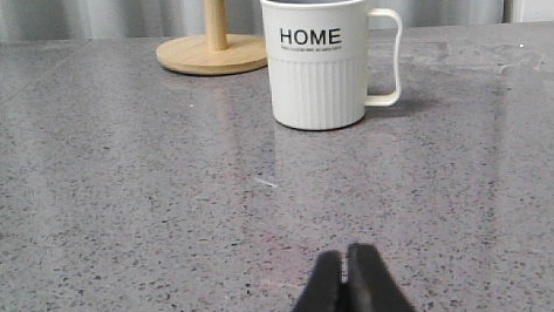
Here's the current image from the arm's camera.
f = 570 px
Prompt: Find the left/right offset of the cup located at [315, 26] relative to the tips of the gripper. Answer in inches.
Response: 0.8 in to the left.

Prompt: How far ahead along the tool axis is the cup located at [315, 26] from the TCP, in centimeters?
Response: 28.8 cm.

